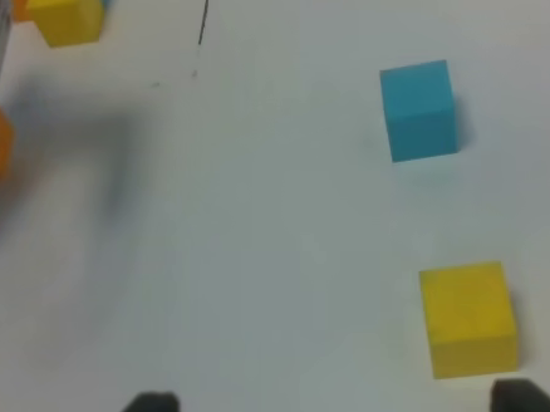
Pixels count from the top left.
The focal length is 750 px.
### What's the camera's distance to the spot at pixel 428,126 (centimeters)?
Around 43.7 cm.

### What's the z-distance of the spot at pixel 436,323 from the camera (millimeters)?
The depth is 352 mm.

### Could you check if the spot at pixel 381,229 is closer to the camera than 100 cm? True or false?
true

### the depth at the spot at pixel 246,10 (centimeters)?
Maybe 58.5 cm.

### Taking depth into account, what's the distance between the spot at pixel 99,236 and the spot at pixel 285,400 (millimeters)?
Estimated: 170 mm.

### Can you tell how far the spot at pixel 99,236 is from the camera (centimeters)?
47.5 cm.

